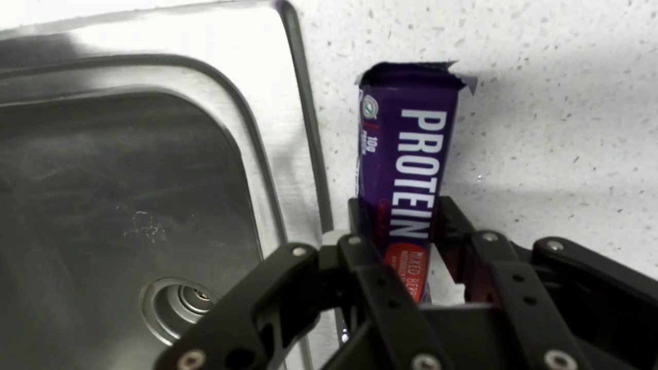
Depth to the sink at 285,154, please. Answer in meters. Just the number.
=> 0.212
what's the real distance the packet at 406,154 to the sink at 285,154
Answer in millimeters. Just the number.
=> 88
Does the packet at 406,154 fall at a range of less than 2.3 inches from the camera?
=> nope
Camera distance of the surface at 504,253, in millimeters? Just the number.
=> 114
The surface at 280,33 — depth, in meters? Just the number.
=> 0.184
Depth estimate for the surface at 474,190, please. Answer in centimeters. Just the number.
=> 20.7
